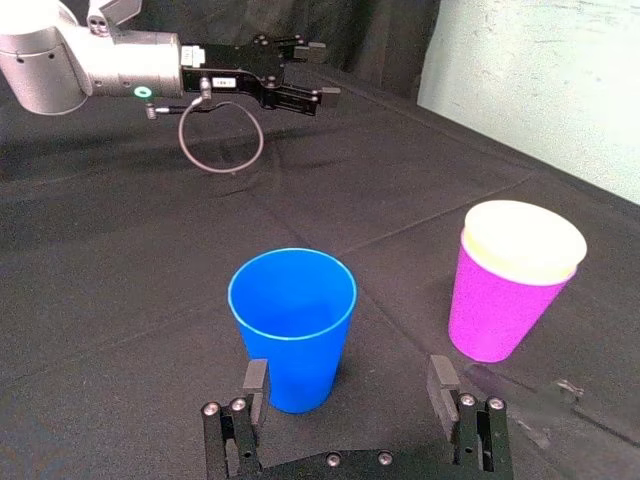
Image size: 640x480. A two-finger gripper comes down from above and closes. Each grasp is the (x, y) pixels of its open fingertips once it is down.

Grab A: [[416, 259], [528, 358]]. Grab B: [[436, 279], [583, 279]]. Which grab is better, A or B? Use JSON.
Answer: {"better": "B", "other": "slips"}

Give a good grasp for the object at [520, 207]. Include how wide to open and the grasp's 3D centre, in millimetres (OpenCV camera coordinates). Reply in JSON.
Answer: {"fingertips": [[439, 246], [584, 300]], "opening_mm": 86, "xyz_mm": [111, 15, 238]}

